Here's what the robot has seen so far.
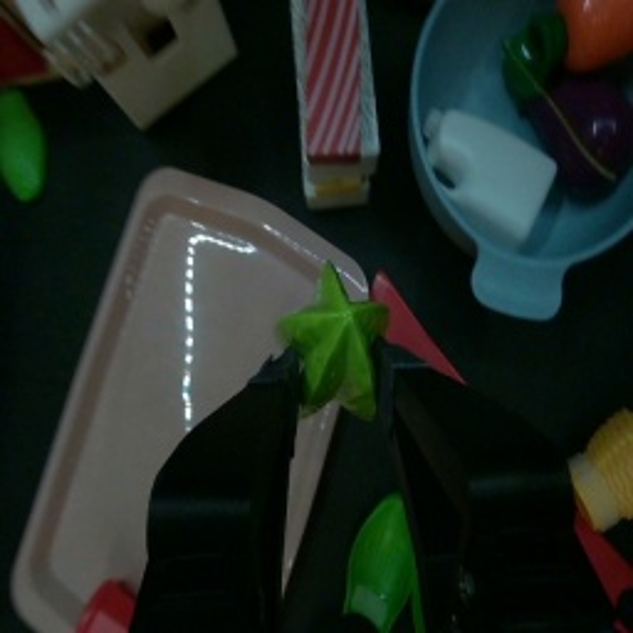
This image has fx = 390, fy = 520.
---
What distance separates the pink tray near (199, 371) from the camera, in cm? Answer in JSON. {"estimate_cm": 25.3}
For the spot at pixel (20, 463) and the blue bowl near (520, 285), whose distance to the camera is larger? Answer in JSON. {"estimate": "spot at pixel (20, 463)"}
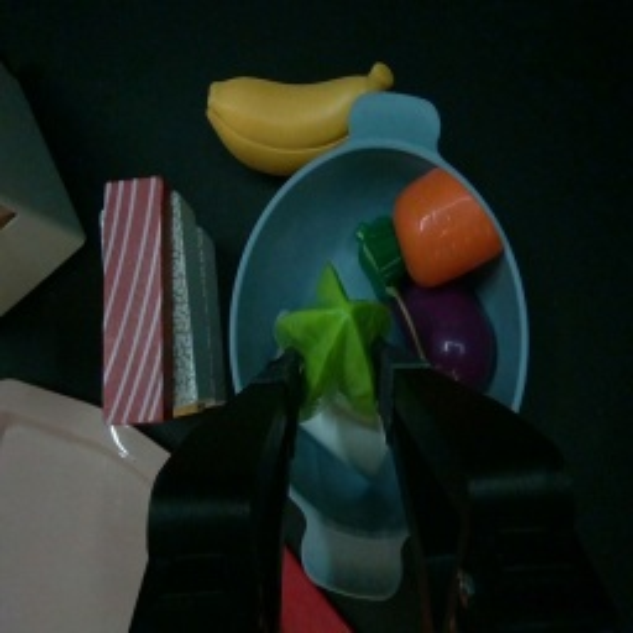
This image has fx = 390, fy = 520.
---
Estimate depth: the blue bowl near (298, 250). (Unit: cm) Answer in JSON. {"estimate_cm": 20.3}
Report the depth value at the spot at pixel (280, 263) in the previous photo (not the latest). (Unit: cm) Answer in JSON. {"estimate_cm": 25.2}
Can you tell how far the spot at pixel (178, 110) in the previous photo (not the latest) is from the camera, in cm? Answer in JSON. {"estimate_cm": 26.7}
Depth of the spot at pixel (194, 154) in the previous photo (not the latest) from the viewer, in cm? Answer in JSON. {"estimate_cm": 26.4}
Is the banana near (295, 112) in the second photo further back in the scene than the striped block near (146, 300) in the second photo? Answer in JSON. {"estimate": true}
